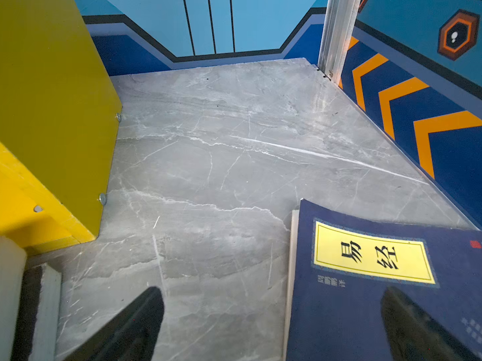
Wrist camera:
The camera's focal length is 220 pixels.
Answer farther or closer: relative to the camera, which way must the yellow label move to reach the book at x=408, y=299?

closer

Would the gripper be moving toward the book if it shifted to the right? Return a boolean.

true

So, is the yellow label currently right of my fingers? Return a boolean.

true

